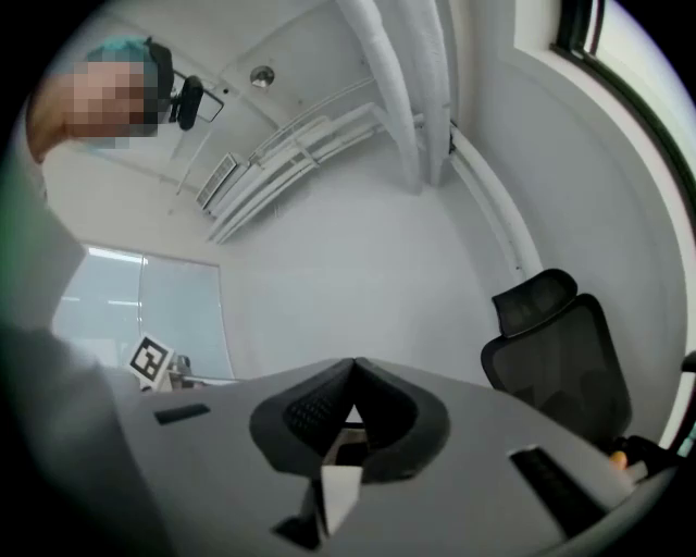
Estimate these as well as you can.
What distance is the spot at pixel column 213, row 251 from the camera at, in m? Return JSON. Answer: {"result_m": 2.105}
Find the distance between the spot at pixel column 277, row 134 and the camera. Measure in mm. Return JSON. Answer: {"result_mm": 1423}
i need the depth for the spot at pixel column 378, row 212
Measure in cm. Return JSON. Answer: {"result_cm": 148.7}
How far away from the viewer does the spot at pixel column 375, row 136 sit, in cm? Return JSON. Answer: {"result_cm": 161.6}
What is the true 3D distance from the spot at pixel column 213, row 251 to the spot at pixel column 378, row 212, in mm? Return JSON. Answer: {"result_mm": 2495}
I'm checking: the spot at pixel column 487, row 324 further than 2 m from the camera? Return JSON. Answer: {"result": false}
